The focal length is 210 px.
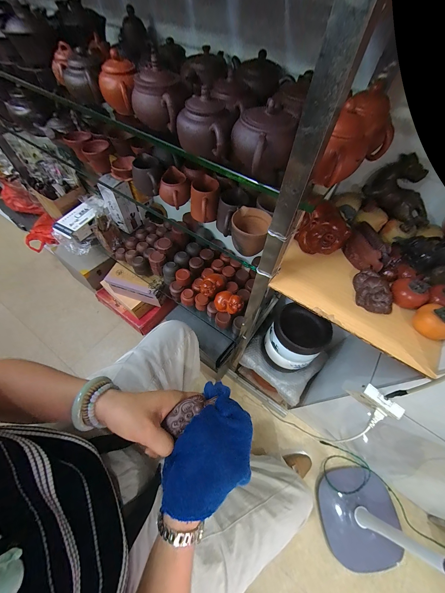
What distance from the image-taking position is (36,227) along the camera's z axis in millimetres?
1214

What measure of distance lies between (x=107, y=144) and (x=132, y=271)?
0.452 meters

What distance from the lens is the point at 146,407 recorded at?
0.247 metres

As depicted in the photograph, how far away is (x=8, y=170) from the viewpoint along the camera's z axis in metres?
1.094

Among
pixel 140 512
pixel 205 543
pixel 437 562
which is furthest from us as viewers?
pixel 437 562

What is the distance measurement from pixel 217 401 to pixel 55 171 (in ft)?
3.778

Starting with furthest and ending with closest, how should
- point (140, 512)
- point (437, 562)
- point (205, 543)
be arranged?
point (437, 562), point (205, 543), point (140, 512)

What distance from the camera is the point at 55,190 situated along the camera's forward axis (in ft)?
2.878

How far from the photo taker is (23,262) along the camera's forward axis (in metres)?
1.366

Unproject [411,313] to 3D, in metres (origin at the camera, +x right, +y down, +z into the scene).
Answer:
(0.353, 0.037, 0.403)

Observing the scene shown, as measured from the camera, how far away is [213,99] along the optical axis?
0.355 m

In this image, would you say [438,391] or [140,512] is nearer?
[140,512]

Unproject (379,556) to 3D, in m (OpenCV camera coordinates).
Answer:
(0.563, 0.940, 0.713)

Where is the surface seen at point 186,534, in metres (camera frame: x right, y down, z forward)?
(-0.036, 0.238, 0.197)

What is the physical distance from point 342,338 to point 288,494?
0.610 meters

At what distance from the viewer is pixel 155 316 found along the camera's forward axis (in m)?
1.096

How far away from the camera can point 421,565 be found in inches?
28.32

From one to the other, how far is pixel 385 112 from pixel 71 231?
1.018 m

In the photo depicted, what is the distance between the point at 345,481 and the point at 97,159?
1433 mm

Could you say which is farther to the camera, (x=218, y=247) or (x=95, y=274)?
(x=95, y=274)

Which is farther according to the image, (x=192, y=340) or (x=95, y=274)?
(x=95, y=274)

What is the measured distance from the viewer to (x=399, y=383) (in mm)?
413

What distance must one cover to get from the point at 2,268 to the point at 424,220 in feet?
6.548
